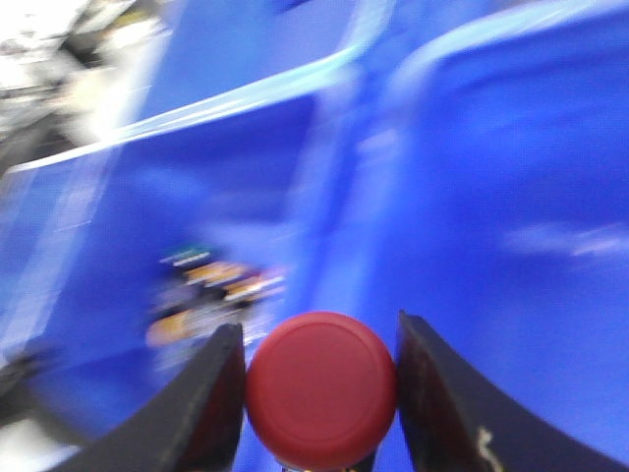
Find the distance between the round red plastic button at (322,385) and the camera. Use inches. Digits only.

4.4

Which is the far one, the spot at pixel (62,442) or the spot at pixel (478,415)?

spot at pixel (62,442)

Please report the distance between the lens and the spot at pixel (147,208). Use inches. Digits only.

23.2

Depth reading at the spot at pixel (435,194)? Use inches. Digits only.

12.1

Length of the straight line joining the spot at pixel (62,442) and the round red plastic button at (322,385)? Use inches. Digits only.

8.2

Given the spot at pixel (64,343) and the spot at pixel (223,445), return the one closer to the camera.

spot at pixel (223,445)

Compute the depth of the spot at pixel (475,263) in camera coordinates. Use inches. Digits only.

13.7

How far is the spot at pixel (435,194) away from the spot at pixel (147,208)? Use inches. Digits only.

15.8

